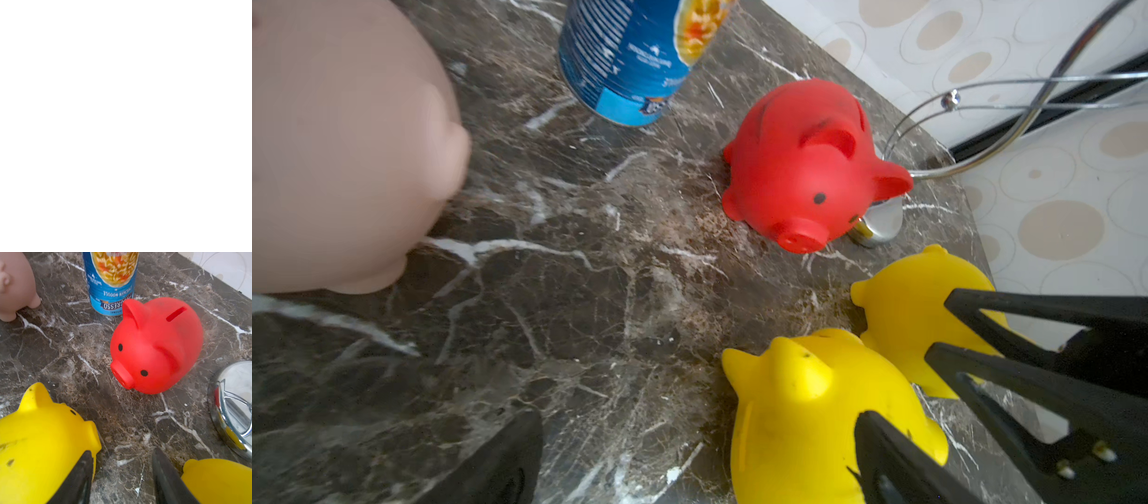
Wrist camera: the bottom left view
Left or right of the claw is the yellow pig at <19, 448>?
left
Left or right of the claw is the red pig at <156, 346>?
right
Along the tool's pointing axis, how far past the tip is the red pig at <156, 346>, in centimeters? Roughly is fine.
7 centimeters
